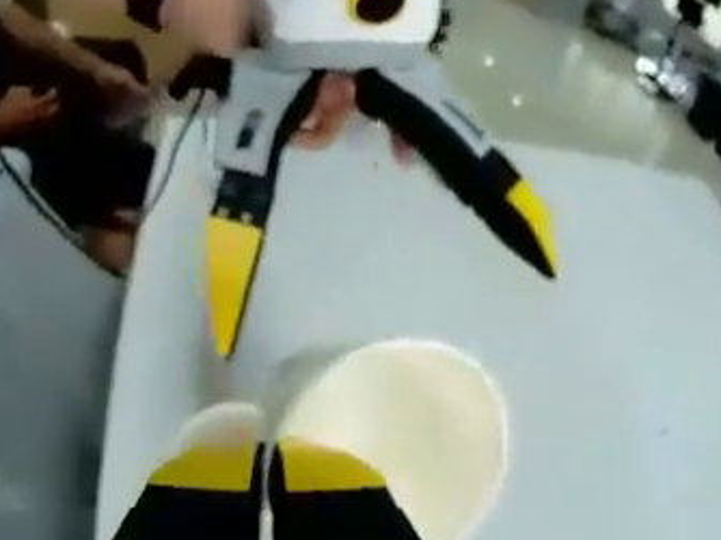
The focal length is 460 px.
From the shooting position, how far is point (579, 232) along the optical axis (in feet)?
1.993

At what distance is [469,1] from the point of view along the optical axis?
3873 millimetres

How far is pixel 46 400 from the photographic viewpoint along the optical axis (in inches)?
11.35

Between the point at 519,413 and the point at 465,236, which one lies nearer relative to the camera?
the point at 519,413

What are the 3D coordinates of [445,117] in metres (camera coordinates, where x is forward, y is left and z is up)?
(0.207, -0.042, 0.070)

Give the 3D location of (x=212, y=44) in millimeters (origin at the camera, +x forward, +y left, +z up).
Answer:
(206, 72, 116)

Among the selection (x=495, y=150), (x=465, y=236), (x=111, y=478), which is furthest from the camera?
(x=465, y=236)

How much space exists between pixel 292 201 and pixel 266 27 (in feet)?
1.116

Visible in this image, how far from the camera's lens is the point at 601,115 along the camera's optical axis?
3.031m

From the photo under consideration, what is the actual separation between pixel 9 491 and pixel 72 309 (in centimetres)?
16.9

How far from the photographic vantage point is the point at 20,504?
0.770 ft

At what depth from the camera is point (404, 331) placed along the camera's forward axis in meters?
0.439

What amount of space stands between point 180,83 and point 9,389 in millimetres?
251

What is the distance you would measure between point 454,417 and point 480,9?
4.570m

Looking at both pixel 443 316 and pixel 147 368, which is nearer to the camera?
pixel 147 368

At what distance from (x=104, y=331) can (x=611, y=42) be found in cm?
569.6

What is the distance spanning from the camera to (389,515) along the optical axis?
3.14 inches

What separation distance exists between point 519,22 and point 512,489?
455.9 centimetres

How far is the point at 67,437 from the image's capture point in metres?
0.301

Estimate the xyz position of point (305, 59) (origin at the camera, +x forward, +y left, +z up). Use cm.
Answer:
(18.2, 2.1, 9.0)

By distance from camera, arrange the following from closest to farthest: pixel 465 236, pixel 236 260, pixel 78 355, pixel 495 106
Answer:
pixel 236 260 → pixel 78 355 → pixel 465 236 → pixel 495 106

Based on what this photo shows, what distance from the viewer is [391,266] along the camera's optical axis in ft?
1.594

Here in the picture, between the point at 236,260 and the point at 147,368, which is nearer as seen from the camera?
the point at 236,260
